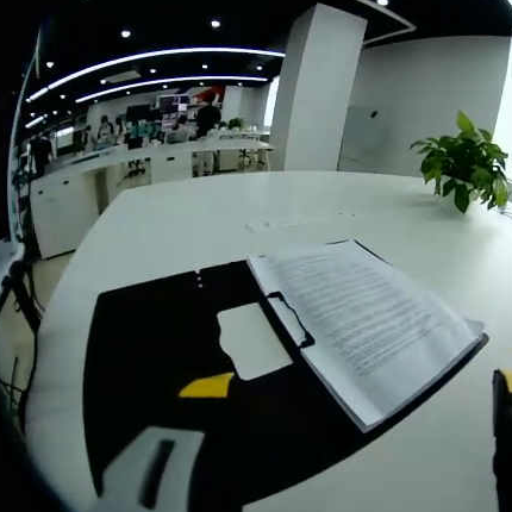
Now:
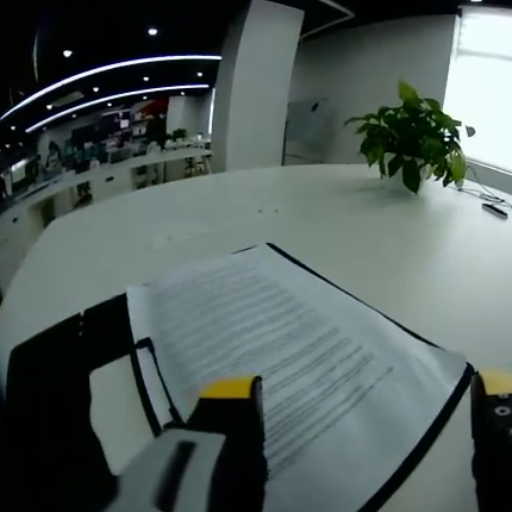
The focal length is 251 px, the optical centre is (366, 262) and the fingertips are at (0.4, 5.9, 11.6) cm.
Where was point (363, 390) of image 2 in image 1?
[426, 331]
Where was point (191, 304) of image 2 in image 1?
[307, 274]
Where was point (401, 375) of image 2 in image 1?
[448, 327]
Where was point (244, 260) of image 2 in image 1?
[339, 250]
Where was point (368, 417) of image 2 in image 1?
[429, 344]
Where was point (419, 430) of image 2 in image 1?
[456, 356]
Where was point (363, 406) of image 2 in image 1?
[426, 338]
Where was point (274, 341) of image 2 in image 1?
[372, 301]
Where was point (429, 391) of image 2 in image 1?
[463, 337]
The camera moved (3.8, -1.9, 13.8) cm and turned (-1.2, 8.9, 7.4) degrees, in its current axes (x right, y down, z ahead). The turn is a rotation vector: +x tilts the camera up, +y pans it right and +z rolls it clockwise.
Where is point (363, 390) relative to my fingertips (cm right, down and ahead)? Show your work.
Match in image 1: (426, 331)
Lens distortion: too large to triangulate
Depth by eye ~ 15.9 cm
Right of the camera ~ -0.3 cm
Down from the camera ~ 9.0 cm
From the fingertips = (right, down, depth) - fingertips = (-0.3, 9.0, 15.9) - (0.4, 5.9, 11.6) = (-0.7, 3.1, 4.3) cm
Between the fingers? no
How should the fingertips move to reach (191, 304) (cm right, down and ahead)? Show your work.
Match in image 1: (307, 274)
Lens distortion: too large to triangulate
Depth by eye ~ 20.0 cm
Right of the camera ~ -17.3 cm
Down from the camera ~ 4.1 cm
From the fingertips = (right, down, depth) - fingertips = (-17.3, 4.1, 20.0) - (0.4, 5.9, 11.6) = (-17.7, -1.8, 8.4) cm
Between the fingers? no
